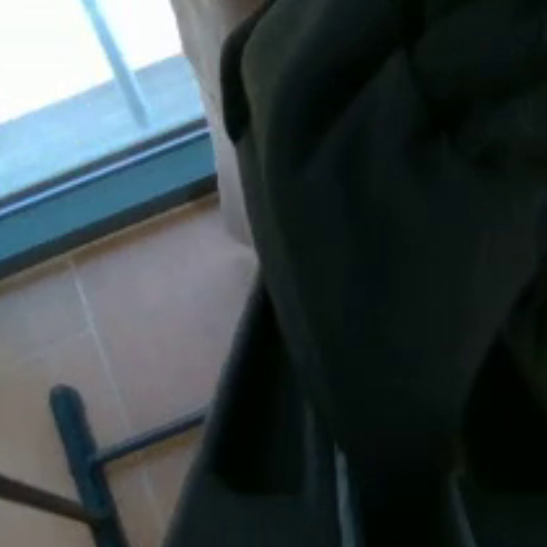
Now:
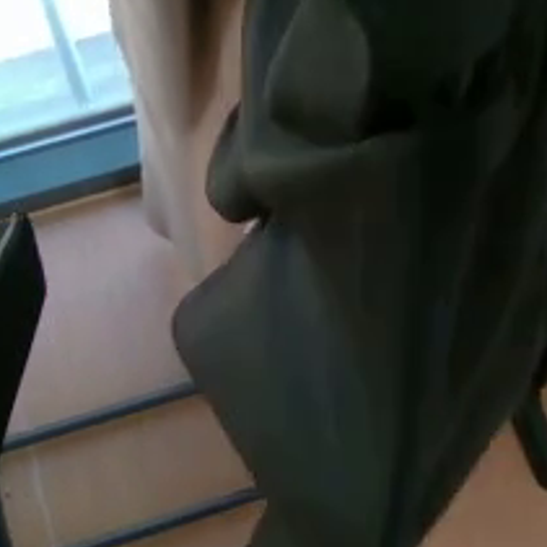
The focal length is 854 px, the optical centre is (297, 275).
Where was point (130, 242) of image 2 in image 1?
[211, 251]
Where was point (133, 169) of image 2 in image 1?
[207, 180]
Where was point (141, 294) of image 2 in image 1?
[227, 299]
